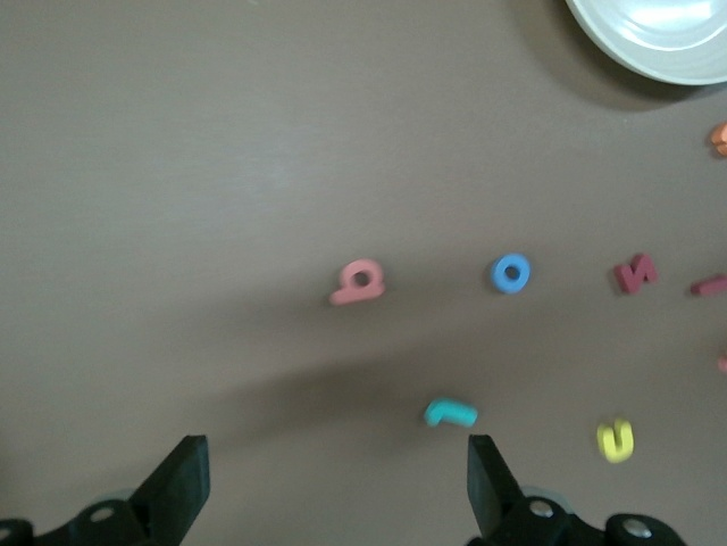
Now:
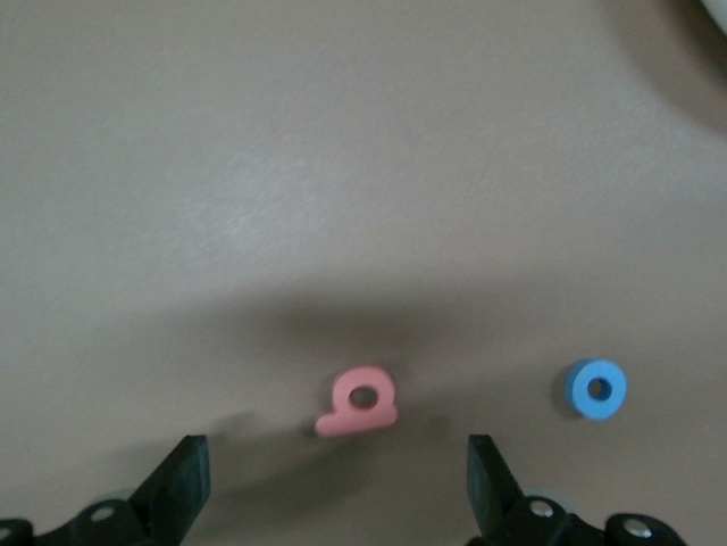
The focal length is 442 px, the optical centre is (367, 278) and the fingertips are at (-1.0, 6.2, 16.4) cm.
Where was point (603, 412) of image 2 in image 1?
[516, 288]
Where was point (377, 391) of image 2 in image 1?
[371, 274]
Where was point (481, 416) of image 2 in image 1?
[438, 292]
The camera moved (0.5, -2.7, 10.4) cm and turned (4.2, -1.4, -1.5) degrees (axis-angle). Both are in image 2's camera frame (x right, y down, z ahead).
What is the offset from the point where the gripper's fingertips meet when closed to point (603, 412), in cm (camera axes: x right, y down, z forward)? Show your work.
Match in image 1: (516, 288)
Lens distortion: small
With the camera's turn undone = (516, 288) rotated by (-4.2, 1.4, 1.5) degrees = (528, 325)
Disparity in y = 325 - 412 = -87 px
Pixels from centre = 325 - 278 = 47 px
Depth = (focal length * move down - pixels from centre * move ahead) / disparity = (442 * (-2.7) - 47 * 10.4) / (-87) = (-1193.4 - 488.8) / (-87) = -1682.2 / (-87) = 19.3 cm
Right of the camera: about 10.5 cm
Down from the camera: about 5.9 cm
Offset = (right, down, depth) - fingertips = (10.5, 5.9, 19.3) - (-1.0, 6.2, 16.4) = (11.5, -0.3, 2.9) cm
Between the fingers? no
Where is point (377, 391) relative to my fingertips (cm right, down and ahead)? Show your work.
Match in image 1: (371, 274)
Lens distortion: small
With the camera's turn undone = (371, 274) rotated by (-4.2, 1.4, 1.5) degrees = (382, 307)
Disparity in y = 307 - 391 = -84 px
Pixels from centre = 307 - 278 = 29 px
Depth = (focal length * move down - pixels from centre * move ahead) / disparity = (442 * (-2.7) - 29 * 10.4) / (-84) = (-1193.4 - 301.6) / (-84) = -1495 / (-84) = 17.8 cm
Right of the camera = (x - centre x) * depth / focal length = (377 - 367) * 17.8 / 442 = 0.4 cm
Down from the camera = (y - centre y) * depth / focal length = (391 - 278) * 17.8 / 442 = 4.6 cm
Offset = (right, down, depth) - fingertips = (0.4, 4.6, 17.8) - (-1.0, 6.2, 16.4) = (1.4, -1.6, 1.4) cm
Between the fingers? maybe
